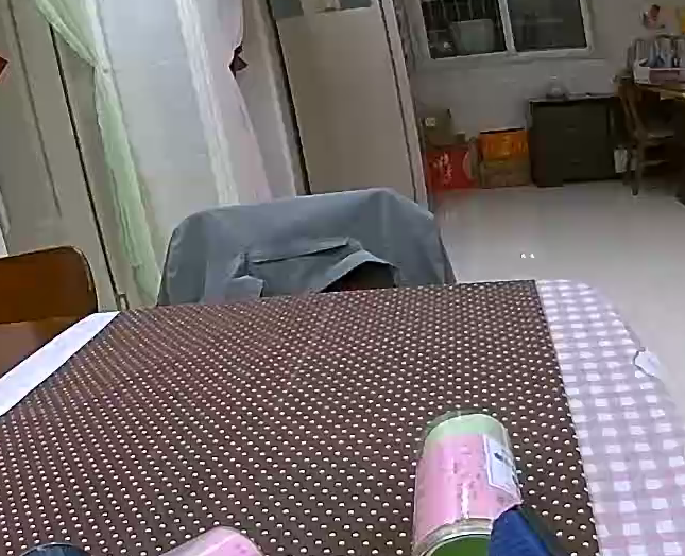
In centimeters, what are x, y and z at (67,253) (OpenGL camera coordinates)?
(-50.5, 5.2, -113.9)

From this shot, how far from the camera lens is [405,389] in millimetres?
620

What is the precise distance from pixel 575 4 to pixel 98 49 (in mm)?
3805

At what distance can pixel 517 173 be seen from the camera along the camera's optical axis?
4.80 meters

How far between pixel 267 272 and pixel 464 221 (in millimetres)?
3004

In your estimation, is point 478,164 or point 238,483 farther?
point 478,164

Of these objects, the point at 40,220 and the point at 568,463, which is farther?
the point at 40,220

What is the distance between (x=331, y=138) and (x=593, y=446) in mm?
3652

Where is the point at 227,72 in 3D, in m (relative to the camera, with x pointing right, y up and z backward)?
(-0.463, 0.881, -2.675)

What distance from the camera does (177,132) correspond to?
2.49m

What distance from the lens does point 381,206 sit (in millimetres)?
1122

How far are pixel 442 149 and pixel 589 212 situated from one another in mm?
1399

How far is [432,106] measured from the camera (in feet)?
16.38

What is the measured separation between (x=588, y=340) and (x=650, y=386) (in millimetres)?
118

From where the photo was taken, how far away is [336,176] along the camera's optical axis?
4.07 meters

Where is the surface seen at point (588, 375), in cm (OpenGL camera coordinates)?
(23.8, -8.7, -59.3)

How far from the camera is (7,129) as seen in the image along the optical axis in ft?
7.66

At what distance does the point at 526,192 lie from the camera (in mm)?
4528

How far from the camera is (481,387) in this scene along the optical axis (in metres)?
0.60

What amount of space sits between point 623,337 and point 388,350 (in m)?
0.26

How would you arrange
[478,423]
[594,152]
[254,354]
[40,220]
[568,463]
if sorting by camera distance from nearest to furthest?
[478,423], [568,463], [254,354], [40,220], [594,152]

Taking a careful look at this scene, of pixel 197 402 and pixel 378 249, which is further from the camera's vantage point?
pixel 378 249

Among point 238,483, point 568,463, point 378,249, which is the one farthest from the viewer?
point 378,249
